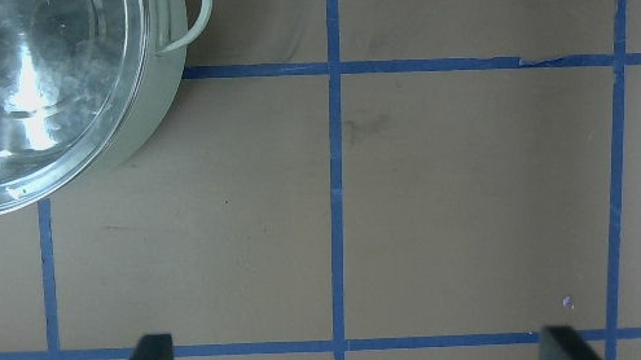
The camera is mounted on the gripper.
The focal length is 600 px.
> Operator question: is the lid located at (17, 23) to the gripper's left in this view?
yes
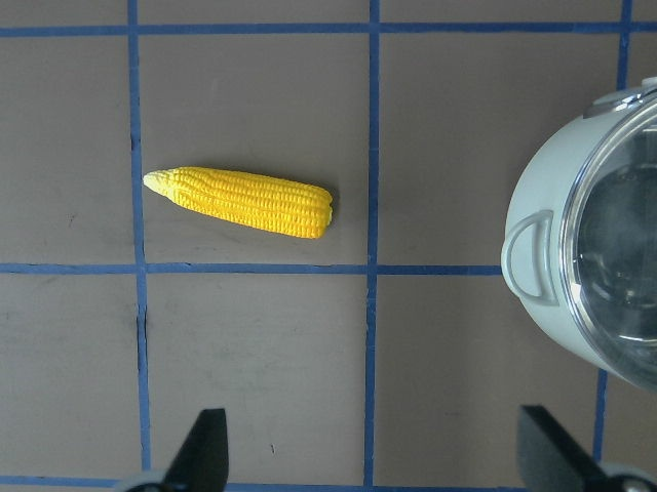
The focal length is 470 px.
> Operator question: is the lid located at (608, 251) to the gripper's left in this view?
no
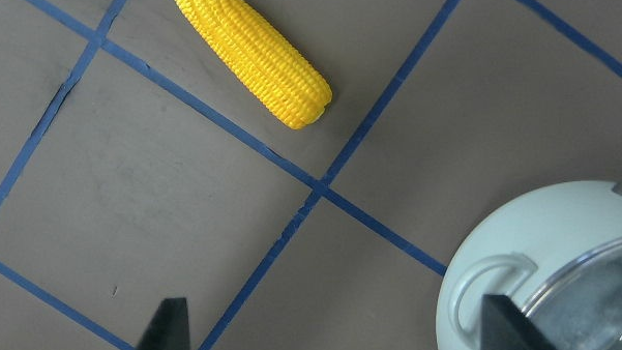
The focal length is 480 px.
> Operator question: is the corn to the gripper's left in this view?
yes
